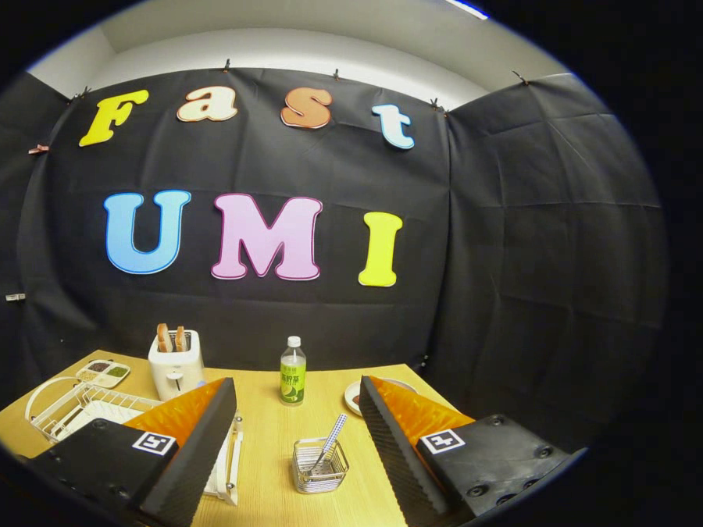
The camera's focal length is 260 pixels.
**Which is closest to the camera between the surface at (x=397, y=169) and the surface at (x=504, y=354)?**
surface at (x=504, y=354)

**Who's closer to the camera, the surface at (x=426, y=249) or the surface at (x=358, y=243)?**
surface at (x=358, y=243)

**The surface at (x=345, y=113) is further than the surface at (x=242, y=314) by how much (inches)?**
5.4

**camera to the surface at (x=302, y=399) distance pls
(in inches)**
20.3

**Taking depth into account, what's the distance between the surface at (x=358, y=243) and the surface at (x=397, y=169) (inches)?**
15.2

